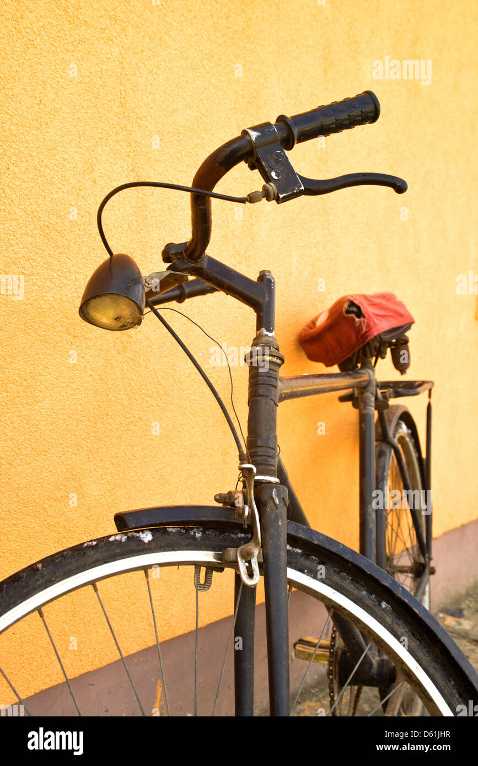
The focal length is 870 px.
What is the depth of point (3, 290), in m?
1.109
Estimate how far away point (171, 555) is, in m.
0.856
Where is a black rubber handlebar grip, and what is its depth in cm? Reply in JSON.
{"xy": [332, 118], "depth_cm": 81.5}
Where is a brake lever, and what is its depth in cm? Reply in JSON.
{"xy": [352, 182], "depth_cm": 82.9}
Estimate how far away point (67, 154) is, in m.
1.155
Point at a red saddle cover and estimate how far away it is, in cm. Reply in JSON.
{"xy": [351, 325], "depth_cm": 138.9}
